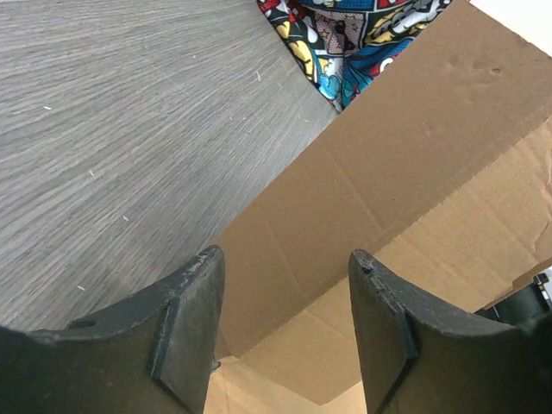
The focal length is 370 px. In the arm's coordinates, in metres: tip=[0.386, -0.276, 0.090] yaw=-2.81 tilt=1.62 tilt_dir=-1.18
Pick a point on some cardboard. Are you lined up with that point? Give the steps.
Cardboard: pixel (467, 172)
Spot straight below the gripper: (170, 313)
Error right in the image ≈ 0.011 m
Error up in the image ≈ 0.005 m
Image right, in the arm's axes = (cos(yaw), sin(yaw)) = (cos(-2.81), sin(-2.81)) = (-0.946, -0.326)
Image up, in the arm's axes = (-sin(yaw), cos(yaw)) = (0.326, -0.946)
Move = error right × image right + error up × image up = 0.011 × (-0.946, -0.326) + 0.005 × (0.326, -0.946) = (-0.009, -0.008) m
New position = tip + move = (0.386, -0.276) + (-0.009, -0.008) = (0.377, -0.284) m
Length of the move = √((-0.009)² + (-0.008)²) = 0.012 m
Lined up (within 0.02 m)? 0.012 < 0.02, so yes
